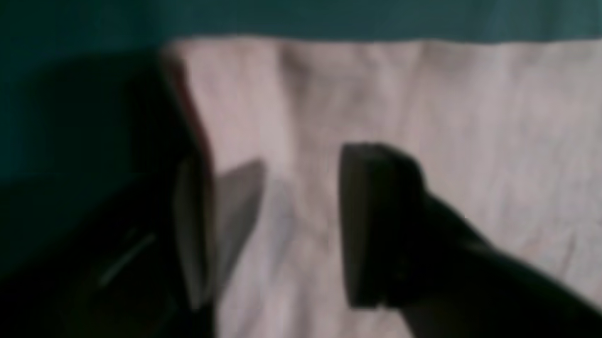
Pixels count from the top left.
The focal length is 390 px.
[request] What's the z-distance of the spot at <311, 168> from the camera? Reply in plain English.
[reply] Maybe 14.0 centimeters.
[request] Determine whether the spot at <335, 277> or the spot at <229, 60> is closer to the camera. Reply in plain English.
[reply] the spot at <229, 60>
[request] Which has the lower depth value, the spot at <582, 260> or the spot at <469, 52>? Reply in plain English.
[reply] It looks like the spot at <469, 52> is nearer.
[request] What's the length of the vector from the spot at <335, 277> to the spot at <43, 28>? Reply in plain English.
[reply] I'd say 12.8 centimeters.
[request] Based on this photo, what's the distance between the spot at <469, 52> and the spot at <256, 314>? Reply in plain English.
[reply] roughly 13.8 centimeters
[request] How far do you reckon the spot at <229, 60> is from the spot at <311, 168>? Reply in plain English.
[reply] 4.7 centimeters
